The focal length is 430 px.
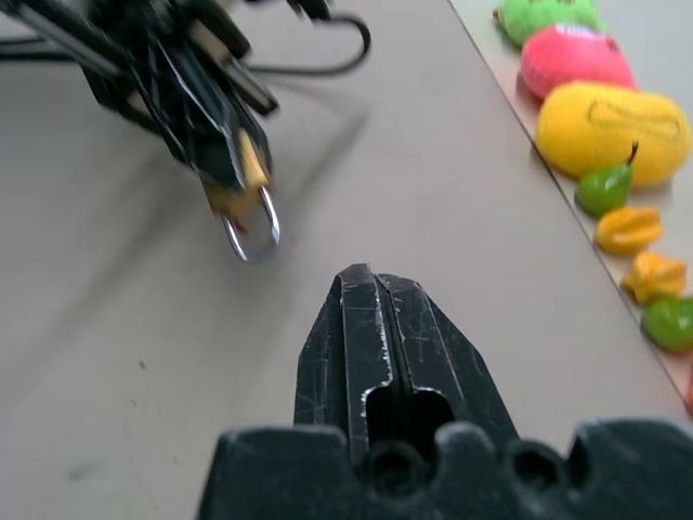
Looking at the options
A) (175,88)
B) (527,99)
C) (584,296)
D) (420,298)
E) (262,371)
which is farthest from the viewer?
(527,99)

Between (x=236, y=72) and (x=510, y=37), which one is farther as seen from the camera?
(x=510, y=37)

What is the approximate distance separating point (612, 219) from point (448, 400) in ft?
0.85

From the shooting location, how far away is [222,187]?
0.498ft

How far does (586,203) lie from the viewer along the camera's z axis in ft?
0.90

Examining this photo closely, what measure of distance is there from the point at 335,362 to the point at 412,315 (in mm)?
16

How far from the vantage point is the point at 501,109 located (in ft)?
1.08

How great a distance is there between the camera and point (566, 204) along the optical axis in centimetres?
28.5

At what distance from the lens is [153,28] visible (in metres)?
0.15

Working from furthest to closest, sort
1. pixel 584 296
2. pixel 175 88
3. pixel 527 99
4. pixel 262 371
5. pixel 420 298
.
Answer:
1. pixel 527 99
2. pixel 584 296
3. pixel 262 371
4. pixel 175 88
5. pixel 420 298

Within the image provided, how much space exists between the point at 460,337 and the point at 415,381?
1.3 cm

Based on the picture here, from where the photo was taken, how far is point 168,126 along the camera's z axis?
0.493 feet

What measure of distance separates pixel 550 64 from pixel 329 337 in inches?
12.35

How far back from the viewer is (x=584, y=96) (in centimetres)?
27.1

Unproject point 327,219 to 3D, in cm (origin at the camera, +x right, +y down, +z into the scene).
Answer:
(-0.8, -2.2, 24.1)

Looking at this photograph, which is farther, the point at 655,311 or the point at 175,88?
the point at 655,311

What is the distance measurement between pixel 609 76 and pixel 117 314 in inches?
13.49

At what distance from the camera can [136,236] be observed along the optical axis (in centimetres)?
21.8

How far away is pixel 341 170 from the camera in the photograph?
0.26 m

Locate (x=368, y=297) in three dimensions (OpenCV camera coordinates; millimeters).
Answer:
(5, 7, 76)

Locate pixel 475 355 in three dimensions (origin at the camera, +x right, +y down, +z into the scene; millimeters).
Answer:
(21, 15, 67)

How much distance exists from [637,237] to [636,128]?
0.223 feet

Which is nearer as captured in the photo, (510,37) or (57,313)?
(57,313)
